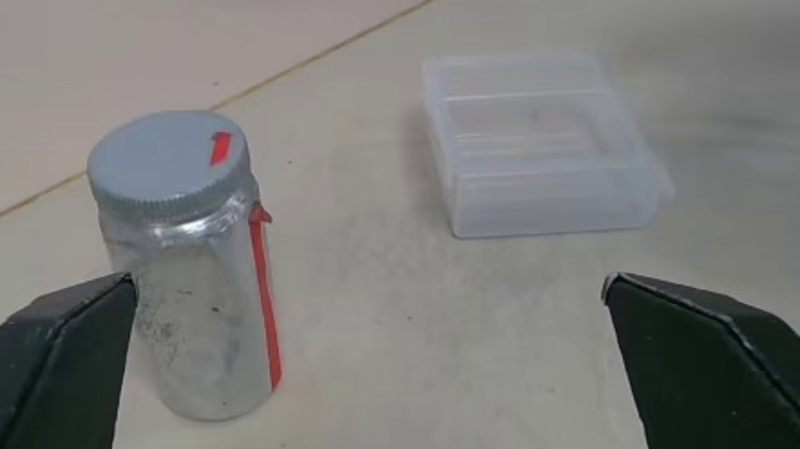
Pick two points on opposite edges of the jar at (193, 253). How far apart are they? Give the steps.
Actual size ≈ 11.4 cm
Opposite edges: (153, 115), (241, 416)
Apparent size = √((241 - 153)² + (416 - 115)²) = 314 px
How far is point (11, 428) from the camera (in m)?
0.063
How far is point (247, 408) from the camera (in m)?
0.267
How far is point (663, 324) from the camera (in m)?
0.088
